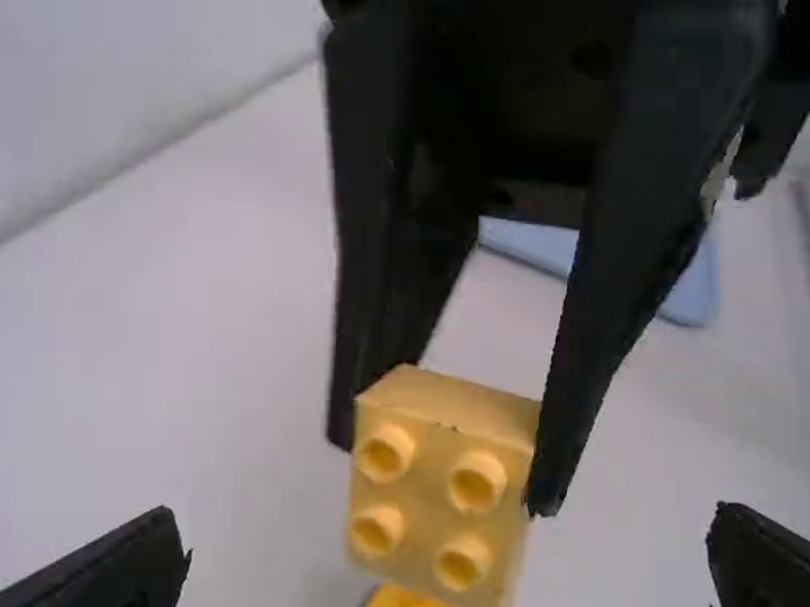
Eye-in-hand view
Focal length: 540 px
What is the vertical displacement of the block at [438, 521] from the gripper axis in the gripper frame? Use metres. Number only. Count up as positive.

+0.004

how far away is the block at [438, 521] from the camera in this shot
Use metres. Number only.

0.093

